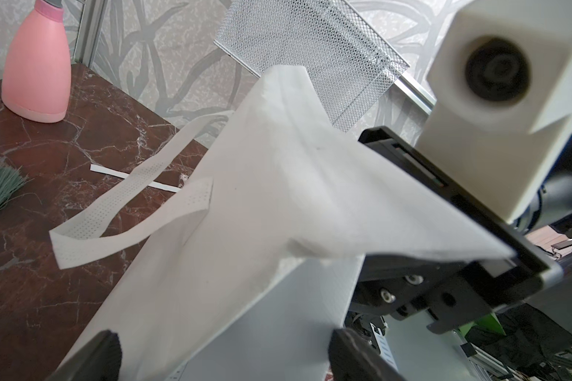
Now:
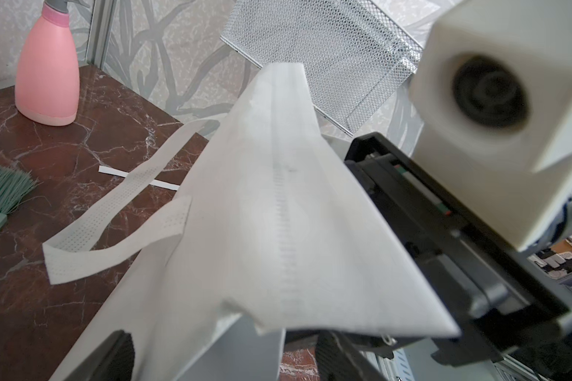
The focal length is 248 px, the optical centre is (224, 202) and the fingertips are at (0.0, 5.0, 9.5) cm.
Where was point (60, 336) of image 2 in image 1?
[55, 336]
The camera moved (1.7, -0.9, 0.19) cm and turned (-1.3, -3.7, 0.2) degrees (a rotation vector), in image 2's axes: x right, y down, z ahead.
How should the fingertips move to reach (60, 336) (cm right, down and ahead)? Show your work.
Match in image 1: (55, 336)
Lens distortion: small
With the camera's turn undone = (55, 336) rotated by (1.3, 3.7, -0.2) degrees = (80, 324)
Shift in x = 80 - 60 = 20 px
Pixels from centre = 80 - 224 = -144 px
Depth = (focal length * move right - pixels from centre * move ahead) / shift = (248 * 1.7 - (-144) * 0.19) / 20 = (421.6 - (-27.36)) / 20 = 448.96 / 20 = 22.4 cm
Right of the camera ≈ -14.9 cm
Down from the camera ≈ 11.4 cm
From the fingertips = (right, down, depth) - fingertips = (-14.9, 11.4, 22.4) - (0.0, 5.0, 9.5) = (-14.9, 6.4, 12.9) cm
Would the fingertips close on that exact spot? no
